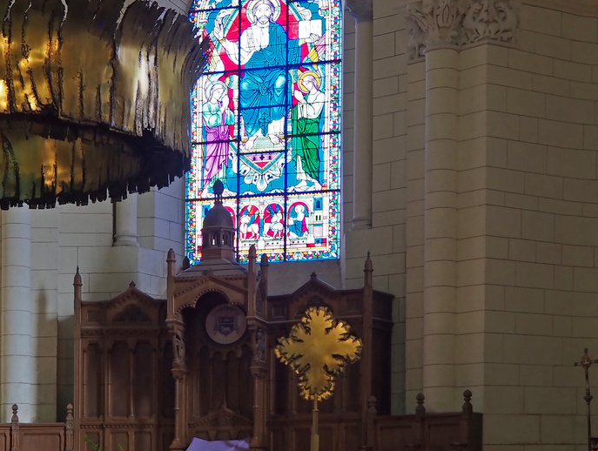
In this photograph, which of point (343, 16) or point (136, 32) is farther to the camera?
point (343, 16)

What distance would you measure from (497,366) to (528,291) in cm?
91

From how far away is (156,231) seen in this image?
18.8 metres

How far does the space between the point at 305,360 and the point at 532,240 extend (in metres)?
4.96

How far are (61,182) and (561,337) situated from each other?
7064 mm

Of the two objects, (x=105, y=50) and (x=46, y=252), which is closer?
(x=105, y=50)

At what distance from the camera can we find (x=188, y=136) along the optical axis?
998 centimetres

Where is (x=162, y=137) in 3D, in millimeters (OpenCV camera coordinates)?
(-830, -531, 9440)

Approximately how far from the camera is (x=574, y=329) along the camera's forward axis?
1643 centimetres

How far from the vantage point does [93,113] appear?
8.87 meters

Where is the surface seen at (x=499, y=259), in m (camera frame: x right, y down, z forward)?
(2.03, 0.35, 15.96)

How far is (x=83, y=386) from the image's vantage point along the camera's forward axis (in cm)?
1762

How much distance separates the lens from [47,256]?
18.1 m

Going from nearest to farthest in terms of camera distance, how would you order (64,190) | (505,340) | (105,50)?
(105,50), (64,190), (505,340)

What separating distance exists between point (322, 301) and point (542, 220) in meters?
2.48

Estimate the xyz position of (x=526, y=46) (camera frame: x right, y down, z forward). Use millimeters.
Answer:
(2383, -1878, 16398)

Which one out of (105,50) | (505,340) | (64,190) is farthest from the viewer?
(505,340)

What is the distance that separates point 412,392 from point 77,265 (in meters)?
4.39

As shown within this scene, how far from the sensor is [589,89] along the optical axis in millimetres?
16895

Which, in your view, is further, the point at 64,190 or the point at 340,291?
the point at 340,291

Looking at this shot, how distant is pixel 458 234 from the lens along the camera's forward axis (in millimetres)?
16114

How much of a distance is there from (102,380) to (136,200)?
232 cm

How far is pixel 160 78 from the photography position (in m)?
9.38
